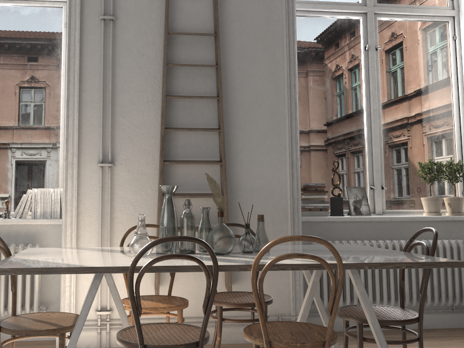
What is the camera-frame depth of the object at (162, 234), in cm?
289.0
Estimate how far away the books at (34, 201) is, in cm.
425.4
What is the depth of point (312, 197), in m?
4.480
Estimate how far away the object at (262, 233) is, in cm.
302.3
